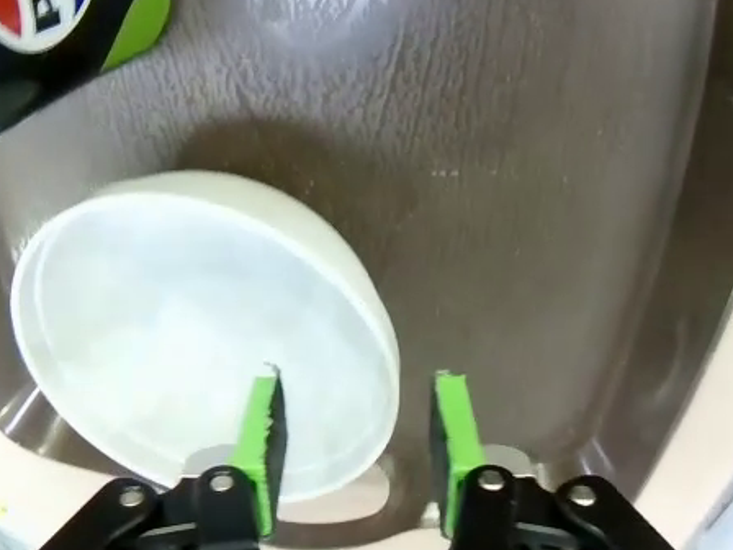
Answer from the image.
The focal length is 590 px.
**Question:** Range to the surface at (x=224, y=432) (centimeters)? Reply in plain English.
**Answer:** The z-distance from the camera to the surface at (x=224, y=432) is 18.3 centimeters.

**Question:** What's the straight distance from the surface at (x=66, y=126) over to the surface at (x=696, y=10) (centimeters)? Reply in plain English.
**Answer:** The 3D distance between the surface at (x=66, y=126) and the surface at (x=696, y=10) comes to 19.5 centimeters.

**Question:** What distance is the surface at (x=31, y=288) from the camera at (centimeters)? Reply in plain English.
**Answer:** Along the camera's viewing axis, the surface at (x=31, y=288) is 14.8 centimeters out.

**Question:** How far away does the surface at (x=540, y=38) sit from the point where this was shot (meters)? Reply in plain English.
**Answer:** The surface at (x=540, y=38) appears at a camera distance of 0.144 meters.

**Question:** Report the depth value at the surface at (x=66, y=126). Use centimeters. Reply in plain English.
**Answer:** In camera coordinates, the surface at (x=66, y=126) has a depth of 17.4 centimeters.

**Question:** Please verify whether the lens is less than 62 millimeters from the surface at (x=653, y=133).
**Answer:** No.

